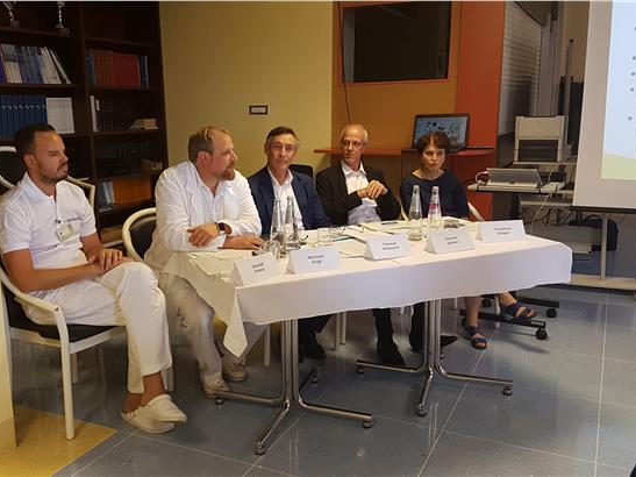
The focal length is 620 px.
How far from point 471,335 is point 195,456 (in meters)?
1.77

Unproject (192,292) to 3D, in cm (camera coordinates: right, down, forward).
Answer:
(-56, 24, 272)

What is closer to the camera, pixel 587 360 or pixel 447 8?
pixel 587 360

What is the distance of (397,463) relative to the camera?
7.35 ft

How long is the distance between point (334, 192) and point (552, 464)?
1.84 m

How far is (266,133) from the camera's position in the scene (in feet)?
17.8

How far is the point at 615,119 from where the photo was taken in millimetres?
3385

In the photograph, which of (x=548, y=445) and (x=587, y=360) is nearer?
(x=548, y=445)

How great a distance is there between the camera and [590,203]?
3.67 m

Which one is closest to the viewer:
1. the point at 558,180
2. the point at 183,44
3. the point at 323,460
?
the point at 323,460

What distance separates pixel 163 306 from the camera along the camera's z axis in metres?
2.52

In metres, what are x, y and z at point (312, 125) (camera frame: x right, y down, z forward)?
(-0.05, -0.96, 5.25)

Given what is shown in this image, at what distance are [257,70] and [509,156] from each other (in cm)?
250

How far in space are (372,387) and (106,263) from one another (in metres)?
1.31

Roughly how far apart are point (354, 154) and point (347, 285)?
1.50 meters

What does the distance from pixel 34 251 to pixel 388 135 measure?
3214 millimetres

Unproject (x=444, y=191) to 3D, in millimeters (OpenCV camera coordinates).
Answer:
(691, -258, 3431)

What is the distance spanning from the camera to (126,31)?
5.60 m

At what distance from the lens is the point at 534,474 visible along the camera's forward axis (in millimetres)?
2186

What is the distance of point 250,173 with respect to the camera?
5.65m

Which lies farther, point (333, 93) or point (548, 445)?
point (333, 93)

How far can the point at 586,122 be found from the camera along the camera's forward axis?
3527 millimetres

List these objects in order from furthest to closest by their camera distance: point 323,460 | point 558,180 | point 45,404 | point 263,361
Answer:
point 558,180 > point 263,361 > point 45,404 > point 323,460
